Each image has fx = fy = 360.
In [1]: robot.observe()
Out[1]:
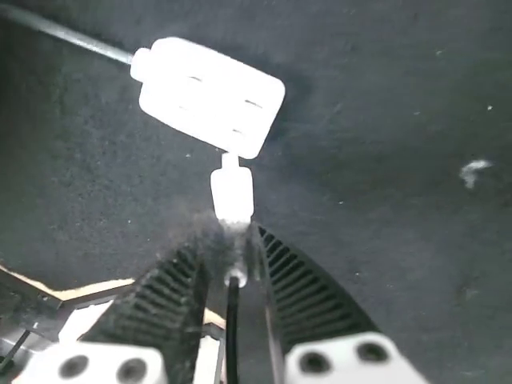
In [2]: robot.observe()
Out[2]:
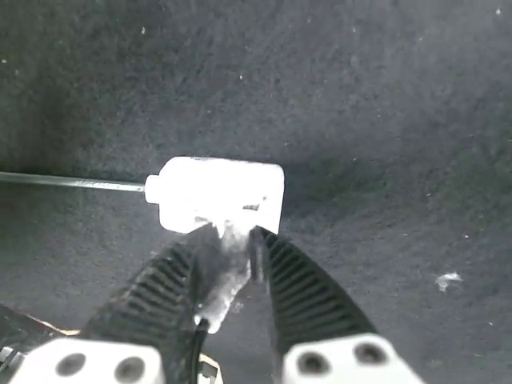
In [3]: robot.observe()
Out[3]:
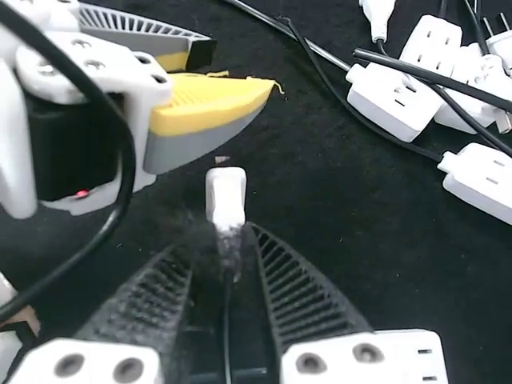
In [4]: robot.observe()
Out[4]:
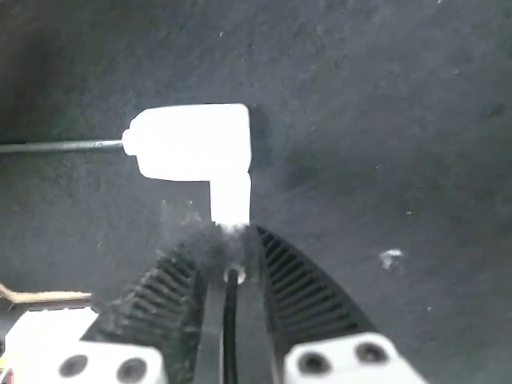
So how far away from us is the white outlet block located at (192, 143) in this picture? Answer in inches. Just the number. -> 5.6
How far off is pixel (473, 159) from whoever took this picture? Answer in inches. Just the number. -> 6.5
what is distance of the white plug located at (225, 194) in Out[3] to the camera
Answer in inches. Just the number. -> 5.2
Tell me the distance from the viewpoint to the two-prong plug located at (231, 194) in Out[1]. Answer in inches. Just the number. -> 5.0
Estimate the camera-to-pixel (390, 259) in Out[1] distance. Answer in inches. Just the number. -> 7.4
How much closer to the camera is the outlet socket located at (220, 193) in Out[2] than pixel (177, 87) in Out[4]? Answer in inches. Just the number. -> 1.0
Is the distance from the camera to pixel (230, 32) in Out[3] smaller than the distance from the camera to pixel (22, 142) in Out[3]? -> no
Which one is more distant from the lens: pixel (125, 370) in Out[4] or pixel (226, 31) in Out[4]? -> pixel (226, 31) in Out[4]
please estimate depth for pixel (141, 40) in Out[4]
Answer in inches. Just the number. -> 5.9
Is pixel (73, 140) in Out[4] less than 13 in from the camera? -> yes
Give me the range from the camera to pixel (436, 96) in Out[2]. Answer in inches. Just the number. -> 5.0
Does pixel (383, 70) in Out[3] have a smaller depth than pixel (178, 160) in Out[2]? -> no
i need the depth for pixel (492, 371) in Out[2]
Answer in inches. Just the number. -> 8.8
